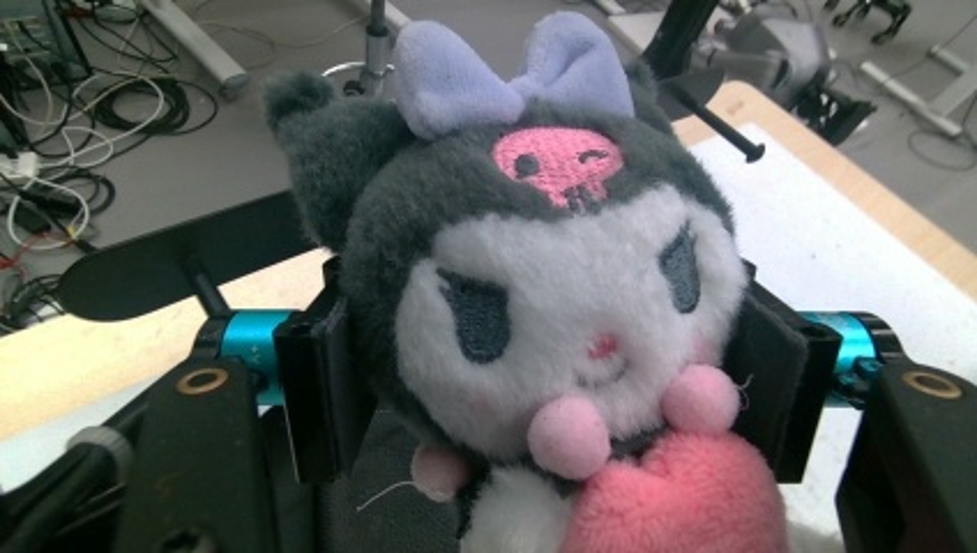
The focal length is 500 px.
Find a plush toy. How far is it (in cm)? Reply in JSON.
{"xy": [517, 208], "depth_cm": 7.2}
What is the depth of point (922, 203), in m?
1.73
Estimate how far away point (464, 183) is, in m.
0.07
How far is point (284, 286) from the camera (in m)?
0.34
